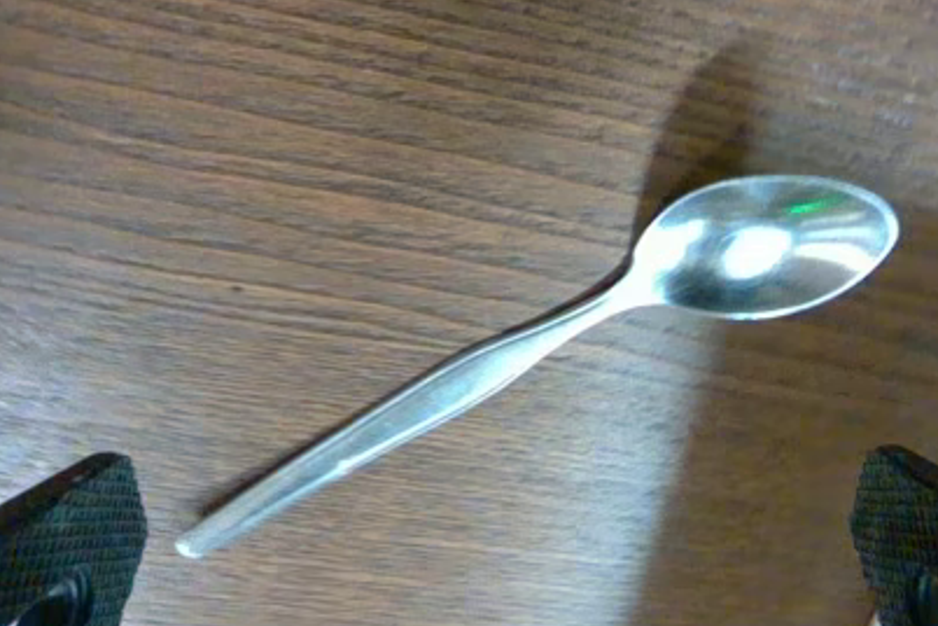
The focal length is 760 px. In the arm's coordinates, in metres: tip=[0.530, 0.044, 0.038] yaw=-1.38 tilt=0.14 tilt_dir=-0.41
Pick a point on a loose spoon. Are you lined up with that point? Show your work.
Loose spoon: at (754, 251)
Spot straight below the gripper: (478, 328)
Error right in the image: about 0.043 m
Error up in the image: about 0.019 m
Image right, in the arm's axes = (cos(yaw), sin(yaw)) = (cos(-1.38), sin(-1.38)) = (0.190, -0.982)
Image up, in the arm's axes = (-sin(yaw), cos(yaw)) = (0.982, 0.190)
Move = error right * image right + error up * image up = 0.043 * (0.190, -0.982) + 0.019 * (0.982, 0.190) = (0.027, -0.039) m
Target = tip + move = (0.530, 0.044) + (0.027, -0.039) = (0.557, 0.005) m
Length of the move = sqrt(0.027^2 + (-0.039)^2) = 0.047 m
Lined up (within 0.02 m)? 0.047 >= 0.02, so no
